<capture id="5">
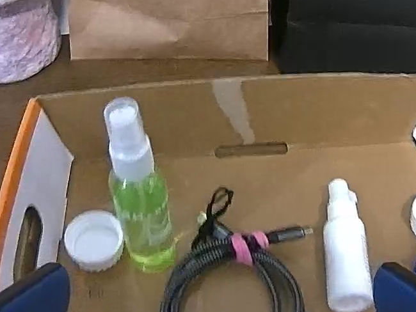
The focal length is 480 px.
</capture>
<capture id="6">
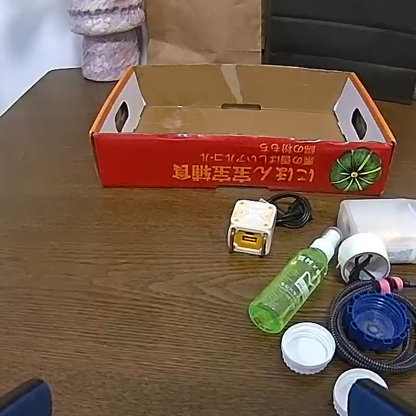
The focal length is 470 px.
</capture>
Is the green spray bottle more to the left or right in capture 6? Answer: Right
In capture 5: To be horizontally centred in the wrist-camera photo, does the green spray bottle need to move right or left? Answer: Right
